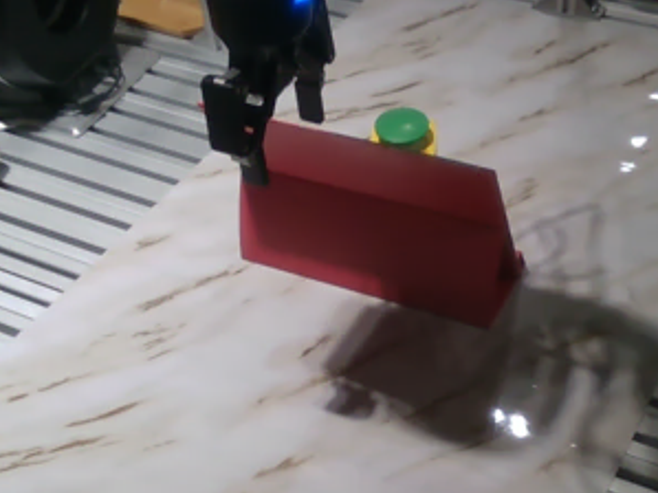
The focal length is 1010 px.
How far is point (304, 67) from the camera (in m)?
0.801
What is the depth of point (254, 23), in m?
0.719
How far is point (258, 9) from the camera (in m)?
0.712
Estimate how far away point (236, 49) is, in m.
0.739
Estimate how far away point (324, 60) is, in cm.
84.1
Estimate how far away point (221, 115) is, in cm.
74.6
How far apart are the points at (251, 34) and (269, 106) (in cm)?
6.0
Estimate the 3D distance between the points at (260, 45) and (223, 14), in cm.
3.3
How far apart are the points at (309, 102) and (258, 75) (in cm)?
10.5
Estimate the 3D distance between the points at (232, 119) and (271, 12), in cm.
8.2
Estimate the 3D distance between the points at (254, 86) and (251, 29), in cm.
4.7
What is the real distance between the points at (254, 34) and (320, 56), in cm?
12.0
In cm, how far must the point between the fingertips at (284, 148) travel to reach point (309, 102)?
4.7
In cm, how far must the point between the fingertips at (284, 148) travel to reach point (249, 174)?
5.5
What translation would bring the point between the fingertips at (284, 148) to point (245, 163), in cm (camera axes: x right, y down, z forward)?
-2.5, 2.3, -5.0
